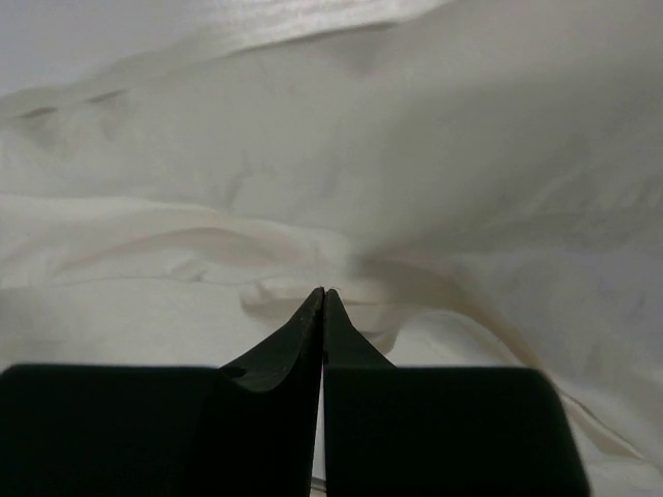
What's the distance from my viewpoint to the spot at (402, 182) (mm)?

130 mm

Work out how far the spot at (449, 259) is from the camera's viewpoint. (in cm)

15.8 cm

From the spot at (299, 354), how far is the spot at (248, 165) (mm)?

74 mm

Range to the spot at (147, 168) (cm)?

15.2 cm

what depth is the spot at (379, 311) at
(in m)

0.189 m

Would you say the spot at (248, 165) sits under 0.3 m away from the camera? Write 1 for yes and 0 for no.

1

